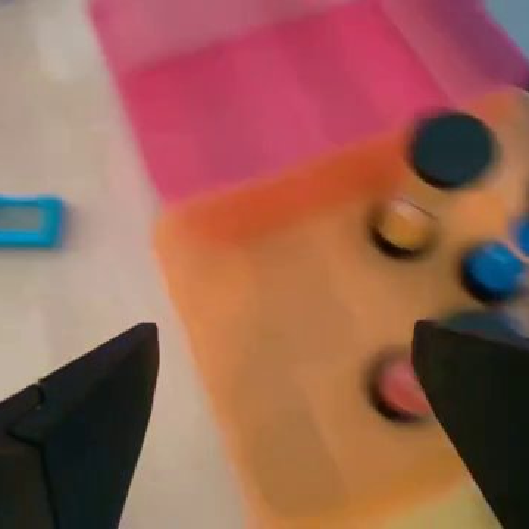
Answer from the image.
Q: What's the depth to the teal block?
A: Roughly 33.1 cm.
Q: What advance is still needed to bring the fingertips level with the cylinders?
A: Roughly 18.2 cm.
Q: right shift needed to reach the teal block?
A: No.
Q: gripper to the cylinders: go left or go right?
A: Right.
